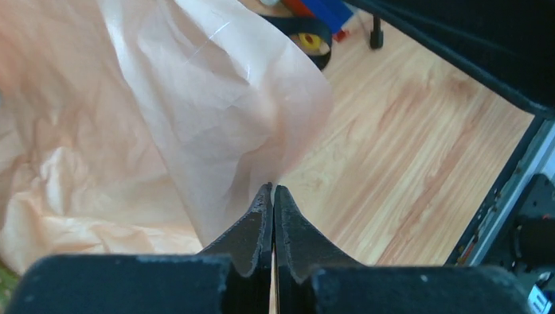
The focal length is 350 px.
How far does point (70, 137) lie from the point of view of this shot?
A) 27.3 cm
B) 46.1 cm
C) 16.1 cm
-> A
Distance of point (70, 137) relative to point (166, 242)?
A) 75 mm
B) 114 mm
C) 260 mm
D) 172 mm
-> B
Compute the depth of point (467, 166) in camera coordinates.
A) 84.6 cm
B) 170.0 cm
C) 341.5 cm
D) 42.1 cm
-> D
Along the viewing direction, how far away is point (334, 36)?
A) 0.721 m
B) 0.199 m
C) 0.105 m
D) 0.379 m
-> D
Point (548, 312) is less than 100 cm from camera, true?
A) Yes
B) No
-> A
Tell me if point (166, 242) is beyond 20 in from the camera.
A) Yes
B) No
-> B
